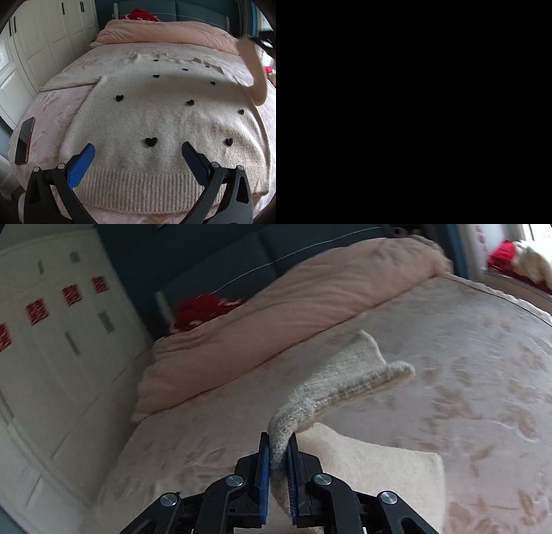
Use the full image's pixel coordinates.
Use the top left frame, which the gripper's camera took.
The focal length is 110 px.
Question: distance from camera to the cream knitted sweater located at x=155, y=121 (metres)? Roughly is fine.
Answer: 0.21 m

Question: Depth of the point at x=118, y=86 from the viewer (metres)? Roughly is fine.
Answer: 0.30 m

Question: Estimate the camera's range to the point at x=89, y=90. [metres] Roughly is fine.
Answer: 0.31 m

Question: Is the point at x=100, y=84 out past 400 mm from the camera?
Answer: No

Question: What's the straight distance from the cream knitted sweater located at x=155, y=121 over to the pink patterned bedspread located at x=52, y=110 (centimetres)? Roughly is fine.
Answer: 32 cm

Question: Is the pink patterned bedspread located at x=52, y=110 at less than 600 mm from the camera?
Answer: Yes

